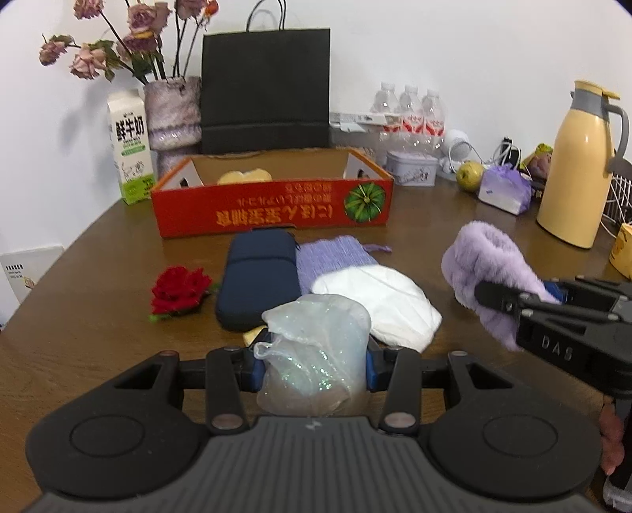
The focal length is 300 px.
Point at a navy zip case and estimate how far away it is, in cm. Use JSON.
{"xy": [257, 276], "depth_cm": 26.0}
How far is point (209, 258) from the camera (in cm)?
33.8
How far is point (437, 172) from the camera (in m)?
0.70
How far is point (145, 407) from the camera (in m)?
0.06
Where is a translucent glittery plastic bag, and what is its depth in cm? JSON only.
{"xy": [316, 336], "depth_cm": 11.8}
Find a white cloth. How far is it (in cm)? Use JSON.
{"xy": [379, 304], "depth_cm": 24.8}
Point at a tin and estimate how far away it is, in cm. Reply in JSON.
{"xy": [410, 168], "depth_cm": 58.8}
